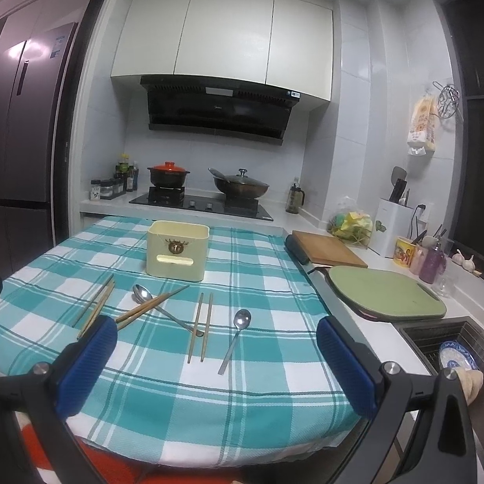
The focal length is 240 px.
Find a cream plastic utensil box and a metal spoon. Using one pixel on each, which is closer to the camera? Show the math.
Cream plastic utensil box: at (177, 247), depth ≈ 60.7 cm
Metal spoon: at (242, 317), depth ≈ 48.7 cm
Comparison: 48.7 < 60.7
Closer: metal spoon
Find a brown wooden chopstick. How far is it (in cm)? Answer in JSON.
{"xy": [205, 335], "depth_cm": 44.2}
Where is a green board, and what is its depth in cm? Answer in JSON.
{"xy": [384, 295], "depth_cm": 51.3}
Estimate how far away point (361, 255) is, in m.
0.874
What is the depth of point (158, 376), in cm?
32.8
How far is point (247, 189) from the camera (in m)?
1.249
